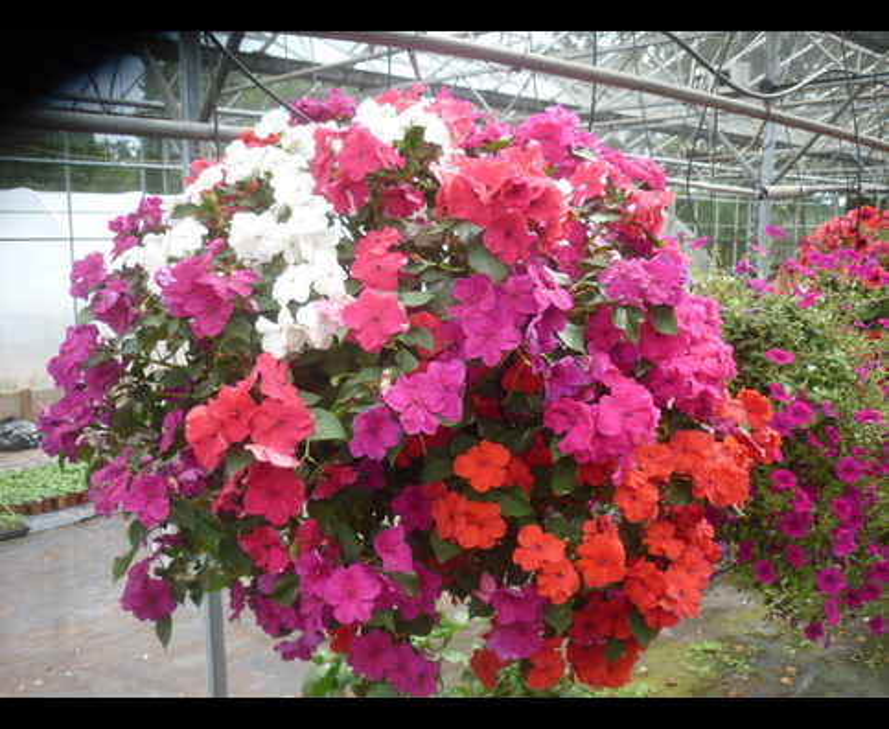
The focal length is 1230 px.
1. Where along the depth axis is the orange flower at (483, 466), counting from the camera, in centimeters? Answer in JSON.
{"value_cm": 107.6}
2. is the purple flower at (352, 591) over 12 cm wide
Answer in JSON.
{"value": false}
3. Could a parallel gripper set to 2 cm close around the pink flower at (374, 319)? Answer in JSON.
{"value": false}
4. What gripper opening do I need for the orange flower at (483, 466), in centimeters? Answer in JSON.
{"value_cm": 4.7}
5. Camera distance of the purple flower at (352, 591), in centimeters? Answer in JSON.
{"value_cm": 105.3}
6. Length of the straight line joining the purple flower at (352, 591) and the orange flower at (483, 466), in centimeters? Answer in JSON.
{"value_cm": 15.6}
